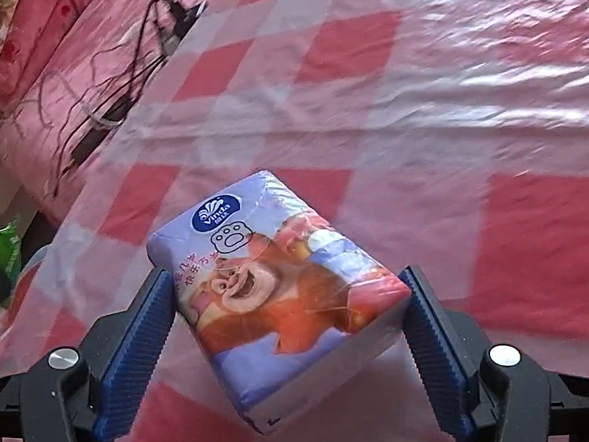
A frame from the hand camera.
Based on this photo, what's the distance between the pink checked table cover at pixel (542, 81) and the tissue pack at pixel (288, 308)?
13.3 cm.
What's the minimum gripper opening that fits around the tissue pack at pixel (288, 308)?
4.9 cm.
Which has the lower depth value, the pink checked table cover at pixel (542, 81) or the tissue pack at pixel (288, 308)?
The tissue pack.
